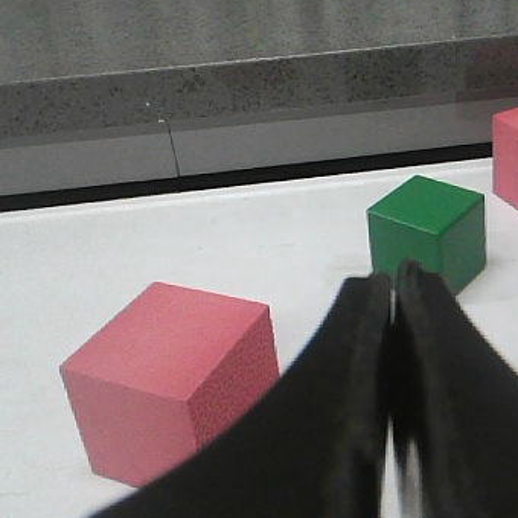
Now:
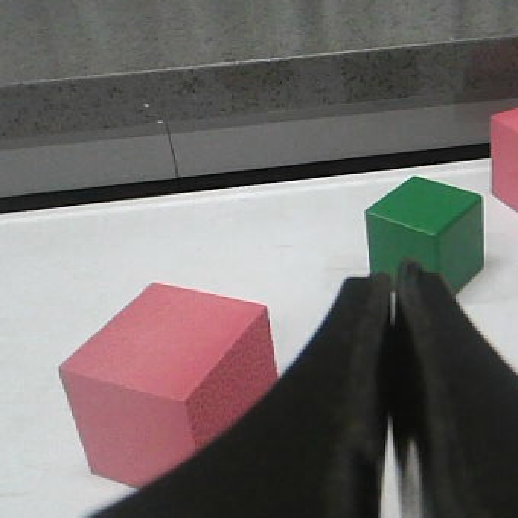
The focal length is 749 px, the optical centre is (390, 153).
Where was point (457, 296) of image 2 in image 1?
[458, 296]
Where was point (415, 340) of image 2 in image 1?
on the gripper
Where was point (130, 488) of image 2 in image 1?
[131, 488]
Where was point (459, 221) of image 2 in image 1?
[461, 220]
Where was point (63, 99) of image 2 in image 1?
[64, 98]
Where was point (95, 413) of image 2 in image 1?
[96, 413]
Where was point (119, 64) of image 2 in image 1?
[120, 63]
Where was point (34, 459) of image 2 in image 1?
[35, 458]
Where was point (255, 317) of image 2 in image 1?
[257, 317]
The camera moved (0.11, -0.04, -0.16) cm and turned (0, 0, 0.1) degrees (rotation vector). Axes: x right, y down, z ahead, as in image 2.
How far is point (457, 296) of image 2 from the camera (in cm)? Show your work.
In image 1: (458, 296)
Lens distortion: small
Corrected for the turn = (458, 296) rotated by (0, 0, -0.1) degrees = (458, 296)
Shift in x = 458 - 457 = 1 px, too small to triangulate
Depth ≈ 41.8 cm
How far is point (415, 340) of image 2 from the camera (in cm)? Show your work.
In image 1: it moves with the camera, so can't triangulate
Depth ≈ 9.0 cm
